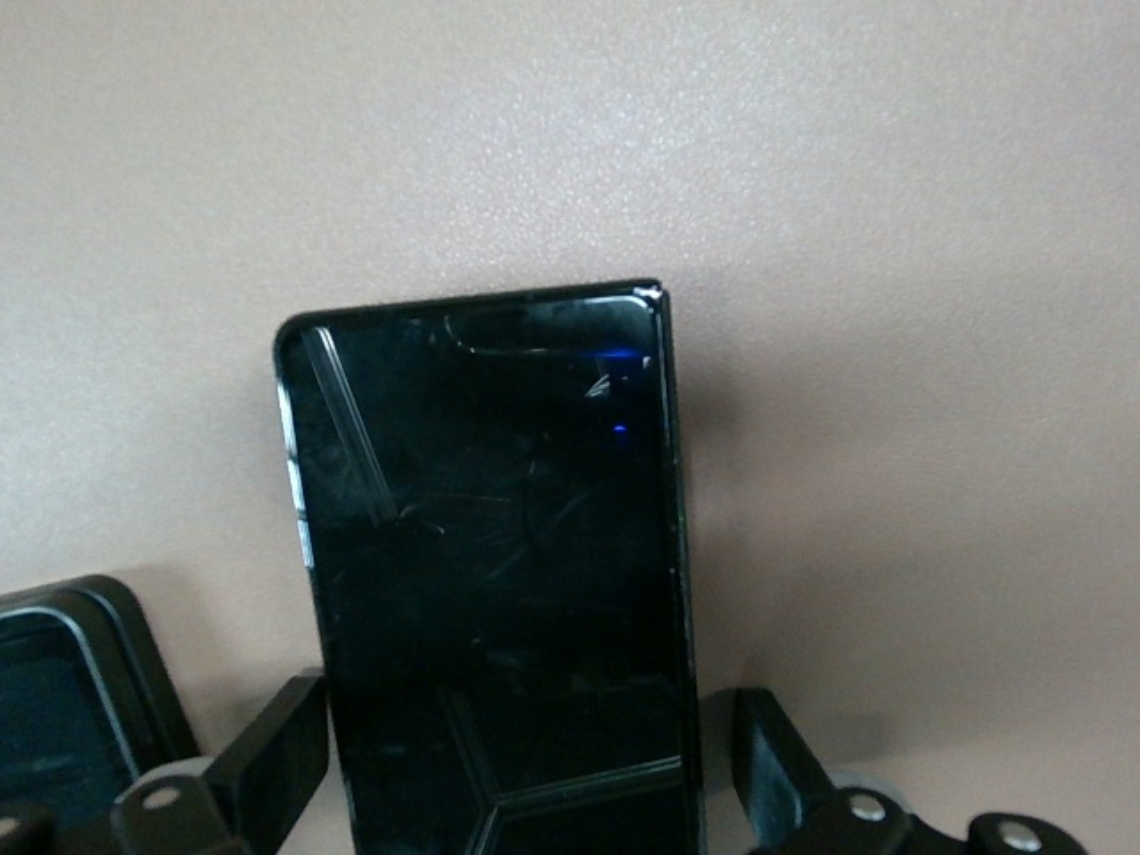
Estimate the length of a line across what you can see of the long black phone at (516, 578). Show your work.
Real size ≈ 6.8 cm
Opposite edges: (311, 594), (684, 566)
Size in the image = √((684 − 311)² + (594 − 566)²) = 374 px
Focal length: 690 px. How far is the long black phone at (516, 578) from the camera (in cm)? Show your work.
Distance = focal length × real size ÷ size in the image = 690 × 6.8 ÷ 374 = 12.5 cm
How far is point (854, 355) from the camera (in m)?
0.126
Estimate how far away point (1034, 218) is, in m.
0.119
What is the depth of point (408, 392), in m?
0.118
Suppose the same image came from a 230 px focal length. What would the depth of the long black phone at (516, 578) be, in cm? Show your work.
Distance = focal length × real size ÷ size in the image = 230 × 6.8 ÷ 374 = 4.2 cm
